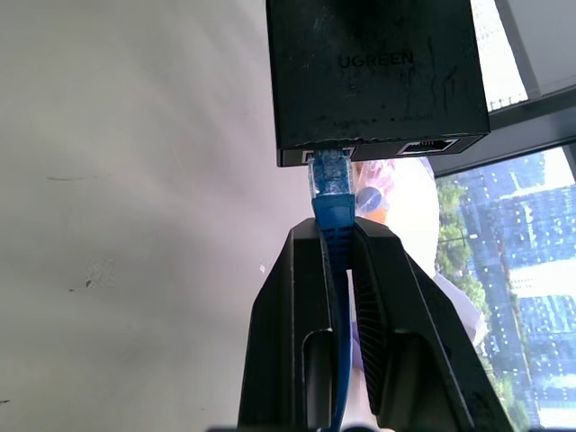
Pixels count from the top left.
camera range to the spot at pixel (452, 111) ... 3.3 in
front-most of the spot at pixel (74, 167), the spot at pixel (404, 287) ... the spot at pixel (404, 287)
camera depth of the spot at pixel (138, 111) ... 7.1 in
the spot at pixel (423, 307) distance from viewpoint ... 2.5 in
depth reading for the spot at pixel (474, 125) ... 3.3 in
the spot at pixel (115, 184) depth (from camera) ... 6.2 in
